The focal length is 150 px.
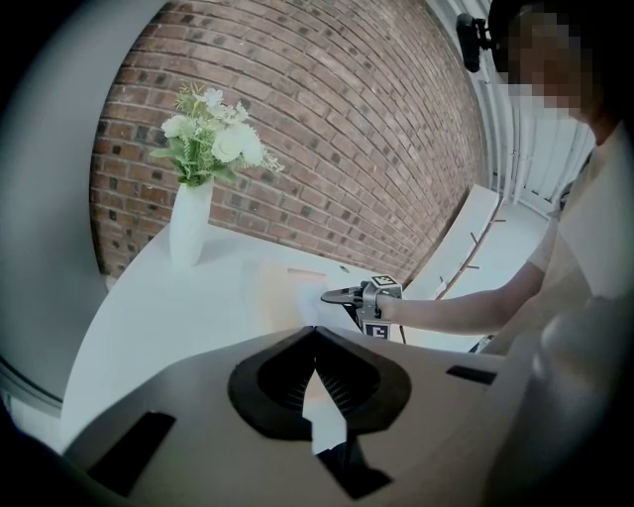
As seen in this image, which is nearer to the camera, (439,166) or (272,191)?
(272,191)

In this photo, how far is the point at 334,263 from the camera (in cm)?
74.2

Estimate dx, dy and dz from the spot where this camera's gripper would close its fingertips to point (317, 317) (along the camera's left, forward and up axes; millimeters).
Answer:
(0, 250, -110)

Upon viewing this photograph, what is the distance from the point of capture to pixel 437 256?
1181 millimetres

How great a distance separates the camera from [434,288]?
1129 mm

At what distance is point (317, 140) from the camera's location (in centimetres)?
45.5

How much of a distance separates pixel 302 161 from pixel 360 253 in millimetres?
601

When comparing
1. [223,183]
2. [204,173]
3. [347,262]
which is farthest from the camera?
[347,262]

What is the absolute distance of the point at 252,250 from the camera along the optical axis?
0.478m

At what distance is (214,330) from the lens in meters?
0.208

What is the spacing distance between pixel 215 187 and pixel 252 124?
0.233 metres

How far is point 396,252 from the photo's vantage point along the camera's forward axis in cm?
102.7

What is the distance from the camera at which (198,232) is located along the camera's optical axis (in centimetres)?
25.3

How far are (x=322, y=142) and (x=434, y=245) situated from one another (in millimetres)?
1419

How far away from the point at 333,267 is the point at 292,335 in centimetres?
60.8

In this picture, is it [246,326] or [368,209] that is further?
[368,209]

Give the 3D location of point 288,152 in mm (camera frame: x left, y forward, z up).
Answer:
(87, 446, 341)

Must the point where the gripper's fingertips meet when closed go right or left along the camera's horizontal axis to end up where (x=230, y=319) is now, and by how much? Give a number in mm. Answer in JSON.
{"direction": "left", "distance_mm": 164}

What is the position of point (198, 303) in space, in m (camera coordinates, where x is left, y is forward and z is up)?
(0.214, 0.229, -0.094)

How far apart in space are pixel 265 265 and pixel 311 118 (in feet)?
1.646

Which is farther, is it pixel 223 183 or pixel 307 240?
pixel 307 240

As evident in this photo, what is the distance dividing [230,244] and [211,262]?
12.3 centimetres

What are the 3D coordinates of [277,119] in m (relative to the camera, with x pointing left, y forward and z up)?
(0.116, 0.374, 0.424)

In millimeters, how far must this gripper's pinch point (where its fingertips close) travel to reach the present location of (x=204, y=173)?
252

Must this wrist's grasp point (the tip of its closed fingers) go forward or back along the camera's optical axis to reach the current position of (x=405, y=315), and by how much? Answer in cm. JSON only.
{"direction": "forward", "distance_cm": 15.3}

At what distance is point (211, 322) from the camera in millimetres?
216

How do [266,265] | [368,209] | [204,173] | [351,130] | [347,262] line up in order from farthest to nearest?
1. [347,262]
2. [368,209]
3. [351,130]
4. [266,265]
5. [204,173]
